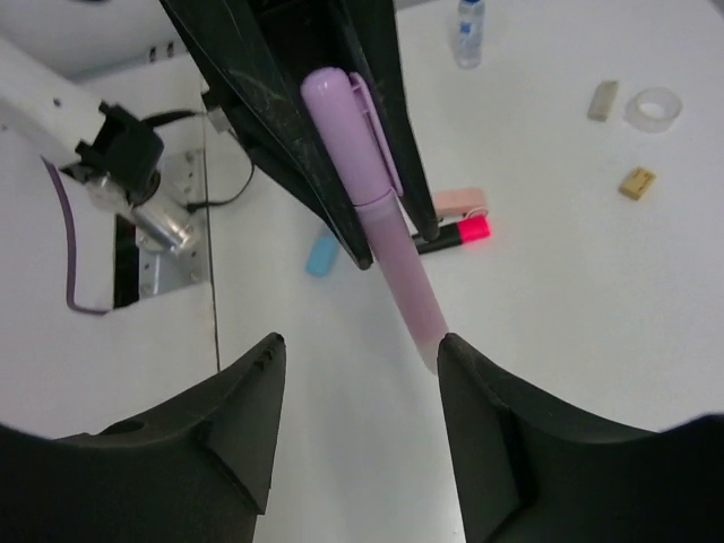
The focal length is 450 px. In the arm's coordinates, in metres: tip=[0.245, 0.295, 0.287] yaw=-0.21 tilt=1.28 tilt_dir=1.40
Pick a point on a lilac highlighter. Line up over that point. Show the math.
Lilac highlighter: pixel (337, 98)
Spot straight below the gripper: (412, 431)
Error right in the image ~ 0.001 m
Error up in the image ~ 0.057 m
Image right, in the arm's axes = (cos(yaw), sin(yaw)) = (cos(-0.21), sin(-0.21)) = (0.978, -0.208)
Image up, in the arm's axes = (-sin(yaw), cos(yaw)) = (0.208, 0.978)
Move = error right * image right + error up * image up = 0.001 * (0.978, -0.208) + 0.057 * (0.208, 0.978) = (0.013, 0.056) m
Goal = tip + move = (0.245, 0.295) + (0.013, 0.056) = (0.258, 0.351) m
Length of the move = sqrt(0.013**2 + 0.056**2) = 0.057 m
Lined up before the move (within 0.02 m)? 0.057 >= 0.02, so no
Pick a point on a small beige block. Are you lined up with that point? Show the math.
Small beige block: pixel (637, 183)
Spot straight below the gripper: (412, 431)
Error right in the image ~ 0.254 m
Error up in the image ~ 0.241 m
Image right, in the arm's axes = (cos(yaw), sin(yaw)) = (cos(-0.21), sin(-0.21)) = (0.978, -0.208)
Image up, in the arm's axes = (-sin(yaw), cos(yaw)) = (0.208, 0.978)
Move = error right * image right + error up * image up = 0.254 * (0.978, -0.208) + 0.241 * (0.208, 0.978) = (0.299, 0.183) m
Goal = tip + move = (0.245, 0.295) + (0.299, 0.183) = (0.544, 0.478) m
Length of the move = sqrt(0.299**2 + 0.183**2) = 0.351 m
Lined up (within 0.02 m)? 0.351 >= 0.02, so no
